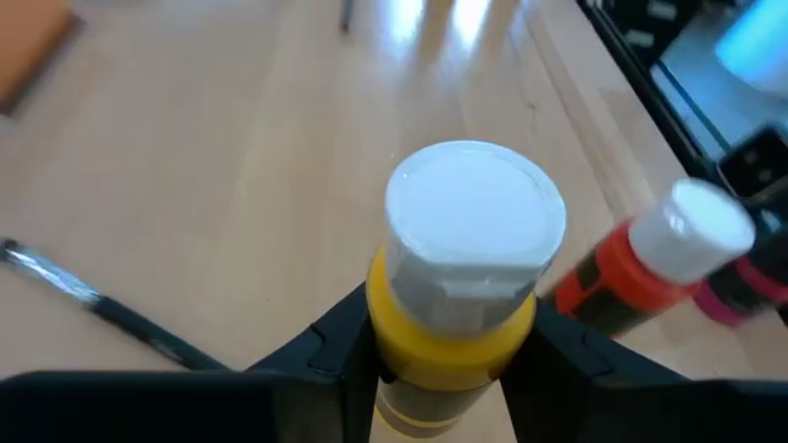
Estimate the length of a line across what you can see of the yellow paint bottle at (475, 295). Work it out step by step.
Real size ≈ 3.4 cm
Edges: (370, 273), (535, 308)
Apparent size = √((535 - 370)² + (308 - 273)²) = 169 px
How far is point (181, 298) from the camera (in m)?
0.17
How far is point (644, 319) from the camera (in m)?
0.15
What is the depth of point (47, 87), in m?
0.23
